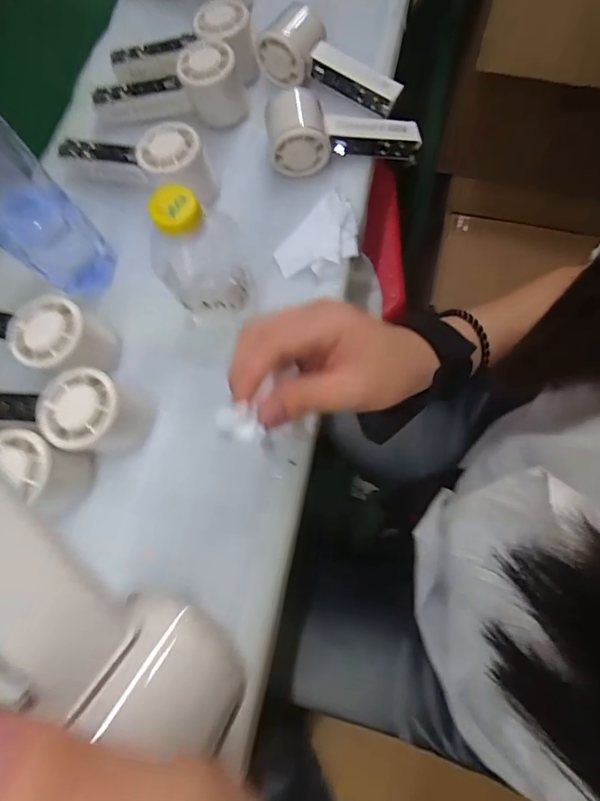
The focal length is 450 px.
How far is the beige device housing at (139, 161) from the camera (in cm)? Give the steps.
Opposite edges: (58, 146), (216, 184)
True size ≈ 15.1 cm
Size in the image = √((216 - 58)² + (184 - 146)²) = 163 px
Distance = focal length · true size / size in the image = 450 · 15.1 / 163 = 41.7 cm
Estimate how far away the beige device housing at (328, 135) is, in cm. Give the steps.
Opposite edges: (268, 150), (418, 128)
True size ≈ 14.9 cm
Size in the image = √((418 - 268)² + (150 - 128)²) = 152 px
Distance = focal length · true size / size in the image = 450 · 14.9 / 152 = 44.1 cm
